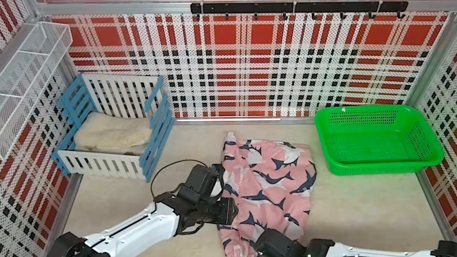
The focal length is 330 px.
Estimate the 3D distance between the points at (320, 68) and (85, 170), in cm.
85.5
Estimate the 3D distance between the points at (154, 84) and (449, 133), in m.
0.954
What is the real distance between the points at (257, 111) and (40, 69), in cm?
74.8
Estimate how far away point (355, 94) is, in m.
1.206
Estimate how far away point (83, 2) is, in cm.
91.5
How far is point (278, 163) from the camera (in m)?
1.098
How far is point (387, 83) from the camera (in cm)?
116.1
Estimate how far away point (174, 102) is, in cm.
124.5
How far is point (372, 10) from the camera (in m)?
0.907
